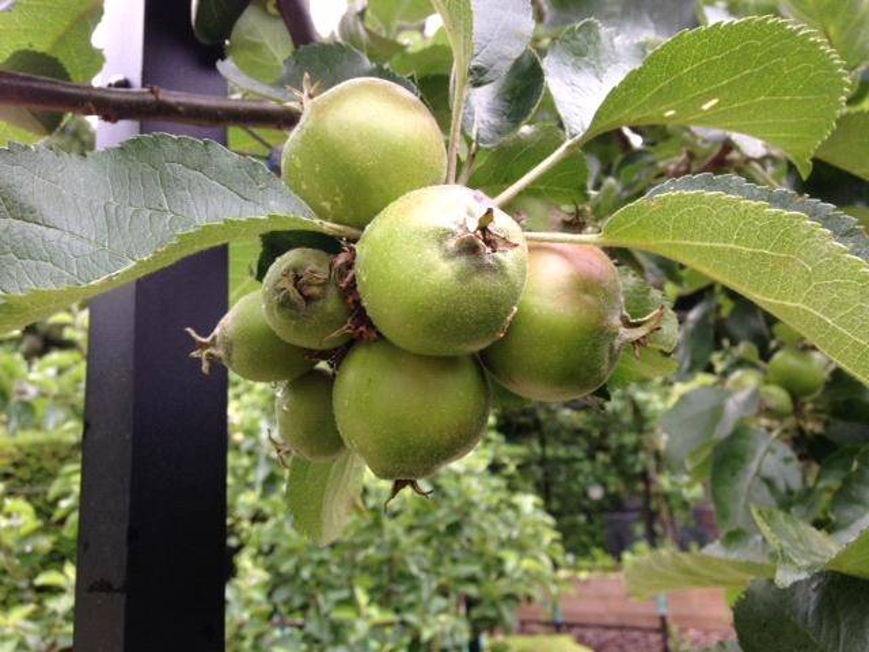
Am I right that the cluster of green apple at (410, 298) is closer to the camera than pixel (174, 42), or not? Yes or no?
yes

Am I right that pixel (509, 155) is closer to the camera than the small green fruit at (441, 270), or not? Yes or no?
no

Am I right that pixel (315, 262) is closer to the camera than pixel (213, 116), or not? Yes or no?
yes

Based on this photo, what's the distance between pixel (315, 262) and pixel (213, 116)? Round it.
That's roughly 4 in.

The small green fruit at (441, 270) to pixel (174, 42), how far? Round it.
Around 7 in.

